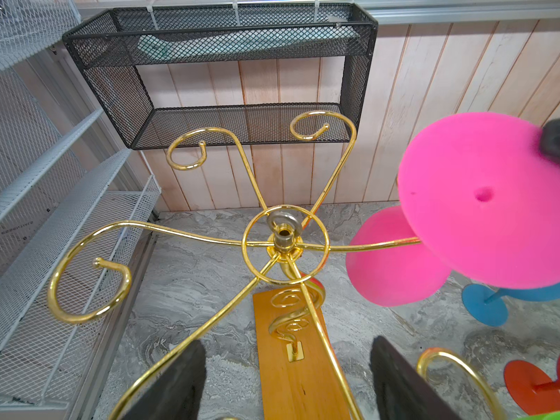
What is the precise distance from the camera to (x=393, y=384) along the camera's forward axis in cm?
7.1

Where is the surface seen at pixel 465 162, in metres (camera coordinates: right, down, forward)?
(0.084, -0.020, 0.105)

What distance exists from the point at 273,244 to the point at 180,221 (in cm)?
50.9

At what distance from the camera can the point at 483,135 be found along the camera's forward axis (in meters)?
0.106

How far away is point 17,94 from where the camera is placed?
1.155 feet

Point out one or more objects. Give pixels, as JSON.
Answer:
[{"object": "blue glass", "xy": [485, 305]}]

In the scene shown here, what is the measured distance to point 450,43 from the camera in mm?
398

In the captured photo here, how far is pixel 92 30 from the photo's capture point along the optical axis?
0.290 m

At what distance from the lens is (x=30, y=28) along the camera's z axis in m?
0.256

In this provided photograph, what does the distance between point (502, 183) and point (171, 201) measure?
0.643 m

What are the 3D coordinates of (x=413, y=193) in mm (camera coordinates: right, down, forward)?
(58, -6, 101)

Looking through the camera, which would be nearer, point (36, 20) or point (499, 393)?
point (36, 20)

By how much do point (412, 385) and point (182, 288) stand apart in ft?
1.608

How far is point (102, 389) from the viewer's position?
0.380 m

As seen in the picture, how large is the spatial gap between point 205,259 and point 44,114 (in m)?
0.349

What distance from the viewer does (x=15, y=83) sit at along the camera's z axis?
13.78 inches

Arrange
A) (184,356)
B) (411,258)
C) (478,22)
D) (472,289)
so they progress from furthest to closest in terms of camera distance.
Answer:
(472,289)
(478,22)
(411,258)
(184,356)

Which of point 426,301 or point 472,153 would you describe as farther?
point 426,301
